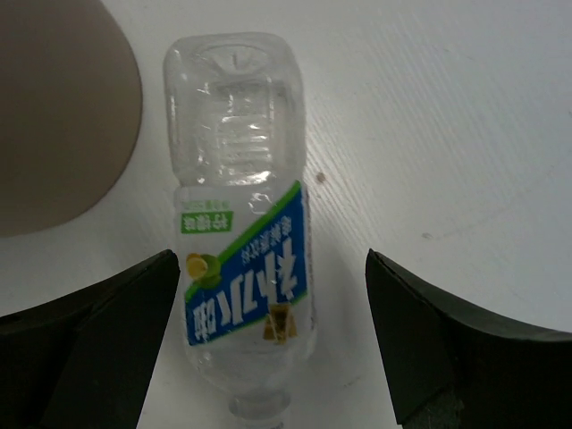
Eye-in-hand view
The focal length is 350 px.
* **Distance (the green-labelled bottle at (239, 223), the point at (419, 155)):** 13 centimeters
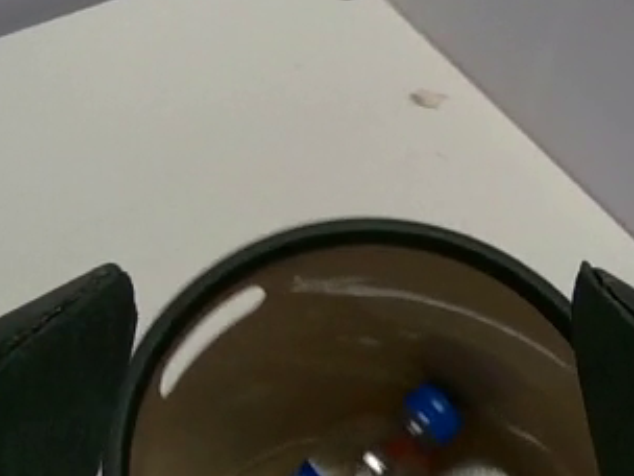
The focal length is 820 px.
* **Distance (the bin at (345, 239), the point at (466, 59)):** 45 centimeters
